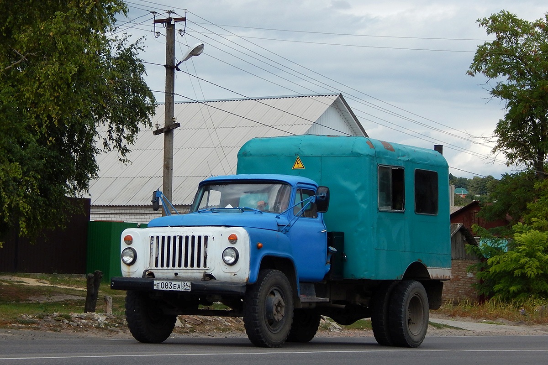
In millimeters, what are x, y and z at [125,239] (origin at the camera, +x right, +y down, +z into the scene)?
(-1969, 759, 10734)

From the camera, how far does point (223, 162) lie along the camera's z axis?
118ft

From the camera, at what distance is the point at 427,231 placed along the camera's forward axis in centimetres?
1380

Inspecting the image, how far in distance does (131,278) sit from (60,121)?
859 centimetres

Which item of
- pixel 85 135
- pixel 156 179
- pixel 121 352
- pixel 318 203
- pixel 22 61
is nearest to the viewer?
pixel 121 352

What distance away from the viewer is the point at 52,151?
18.3 meters

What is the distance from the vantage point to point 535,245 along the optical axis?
102 ft

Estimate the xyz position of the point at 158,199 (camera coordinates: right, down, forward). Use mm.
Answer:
(-1714, 247, 12000)

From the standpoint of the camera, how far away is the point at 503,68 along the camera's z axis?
130ft

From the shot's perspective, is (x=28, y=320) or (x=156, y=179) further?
(x=156, y=179)

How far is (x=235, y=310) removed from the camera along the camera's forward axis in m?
10.8

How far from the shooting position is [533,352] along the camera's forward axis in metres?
12.8

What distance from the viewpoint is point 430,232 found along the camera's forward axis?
45.6ft

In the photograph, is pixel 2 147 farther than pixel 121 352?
Yes

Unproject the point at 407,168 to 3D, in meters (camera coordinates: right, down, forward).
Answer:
(2.20, -0.24, 13.38)

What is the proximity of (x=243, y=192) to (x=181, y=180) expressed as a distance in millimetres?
24884

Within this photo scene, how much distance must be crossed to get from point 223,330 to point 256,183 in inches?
221

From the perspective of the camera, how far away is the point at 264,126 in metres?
37.5

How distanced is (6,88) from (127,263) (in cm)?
449

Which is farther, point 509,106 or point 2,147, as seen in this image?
point 509,106

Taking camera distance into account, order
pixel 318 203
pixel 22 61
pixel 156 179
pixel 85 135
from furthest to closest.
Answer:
pixel 156 179 → pixel 85 135 → pixel 22 61 → pixel 318 203

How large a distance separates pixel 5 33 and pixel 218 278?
22.1ft

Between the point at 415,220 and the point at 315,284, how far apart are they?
2.38 metres
